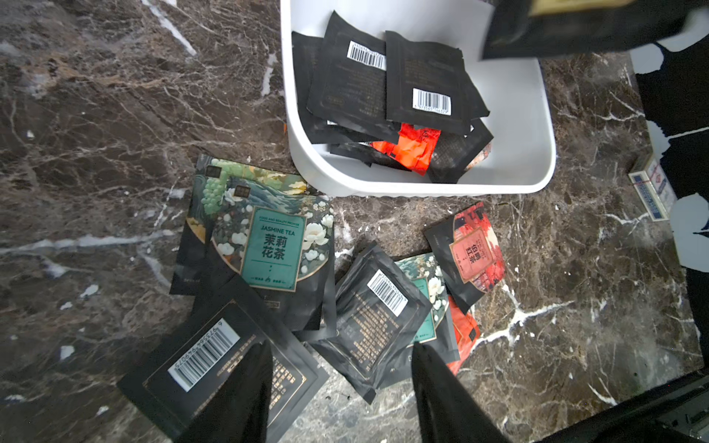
<question>What's the range from the camera to pixel (430, 94) in mm? No need to be exact. Format: JSON</question>
<answer>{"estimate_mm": 206}</answer>
<question>How far does pixel (313, 61) sit from pixel (93, 296) in mm? No need to be exact. Format: JSON</question>
<answer>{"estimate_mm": 205}</answer>
<question>Tell me the distance from the viewpoint to pixel (300, 357). (Unit: mm) No need to be exact. Format: JSON</question>
<answer>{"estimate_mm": 161}</answer>
<question>What depth would a depth sensor at the camera report for pixel (240, 76) in mm? No need to be exact. Format: JSON</question>
<answer>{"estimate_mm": 197}</answer>
<question>I'm wondering how far pixel (266, 364) is from pixel (398, 396). (Unit: mm) No need to be exact. Format: JSON</question>
<answer>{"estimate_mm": 164}</answer>
<question>Give me the range from the camera to pixel (266, 364). (Unit: mm) No need to be exact. Format: JSON</question>
<answer>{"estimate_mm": 90}</answer>
